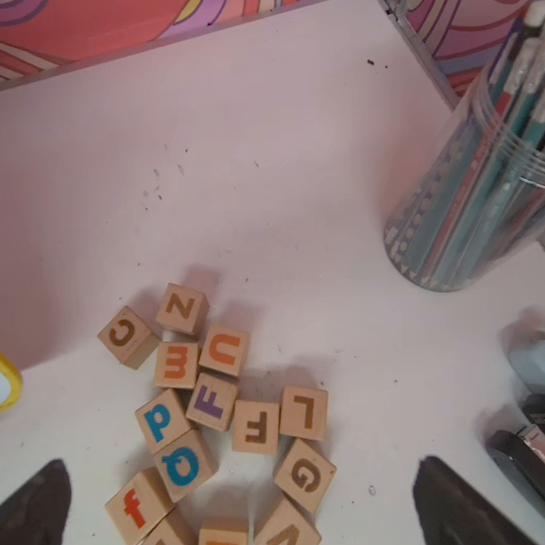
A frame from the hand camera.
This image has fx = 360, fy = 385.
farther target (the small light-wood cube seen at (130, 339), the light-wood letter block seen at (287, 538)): The small light-wood cube
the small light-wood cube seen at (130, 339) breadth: 36 mm
